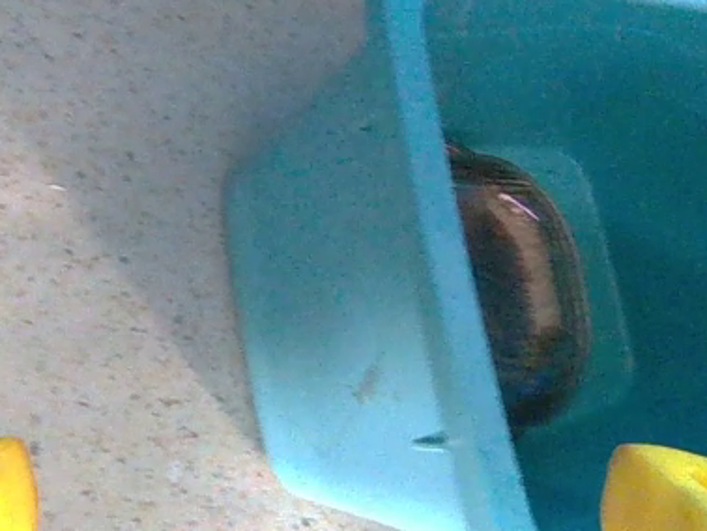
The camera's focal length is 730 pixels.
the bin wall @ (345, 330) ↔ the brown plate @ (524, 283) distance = 168 mm.
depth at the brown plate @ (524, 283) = 409 mm.
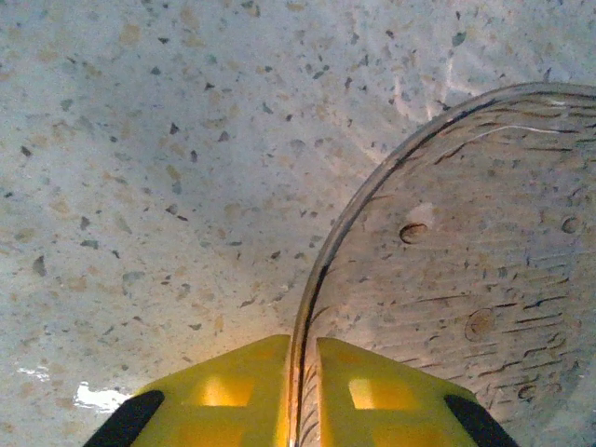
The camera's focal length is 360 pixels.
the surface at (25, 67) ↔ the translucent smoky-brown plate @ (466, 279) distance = 120 mm.
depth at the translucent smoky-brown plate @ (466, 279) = 112 mm.
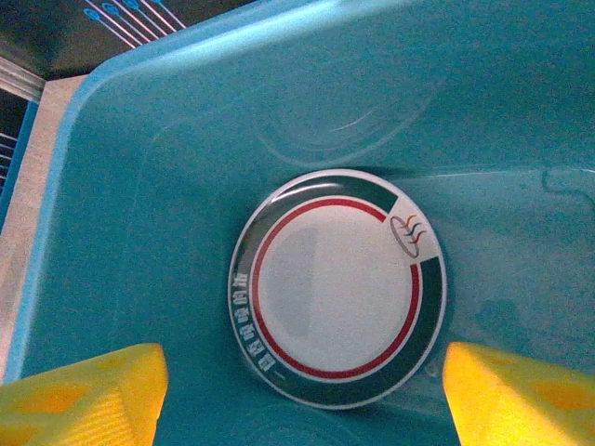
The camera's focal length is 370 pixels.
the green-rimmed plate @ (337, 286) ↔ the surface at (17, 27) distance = 575 mm.
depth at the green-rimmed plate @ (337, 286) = 284 mm.
